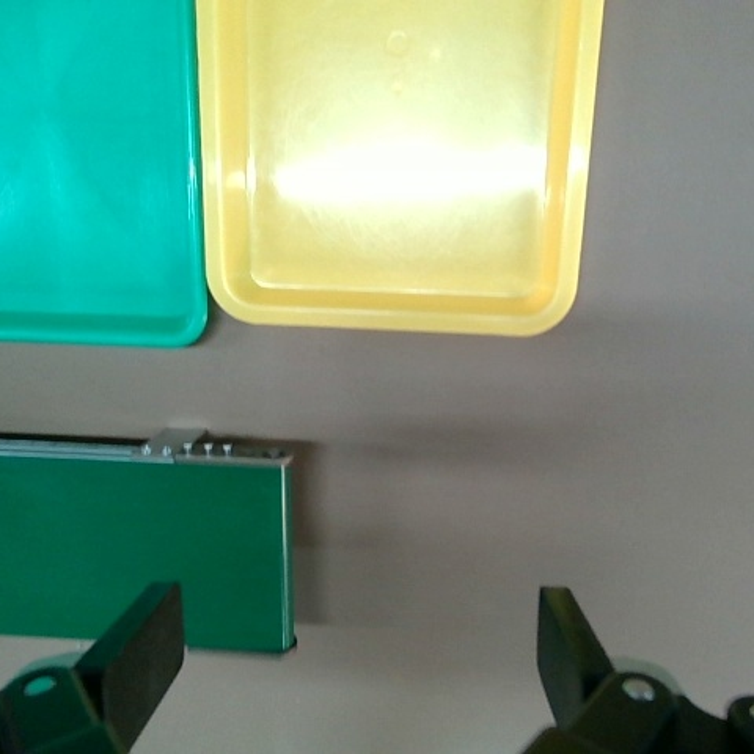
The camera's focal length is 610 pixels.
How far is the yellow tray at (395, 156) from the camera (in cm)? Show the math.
True size ≈ 26.1 cm
Edge pixels: (206, 168), (586, 168)
Size in the image = 586 − 206 = 380 px
Depth = focal length × true size ÷ size in the image = 610 × 26.1 ÷ 380 = 41.9 cm
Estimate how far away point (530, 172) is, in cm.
43.3
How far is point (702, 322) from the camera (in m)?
0.450
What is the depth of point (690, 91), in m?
0.416
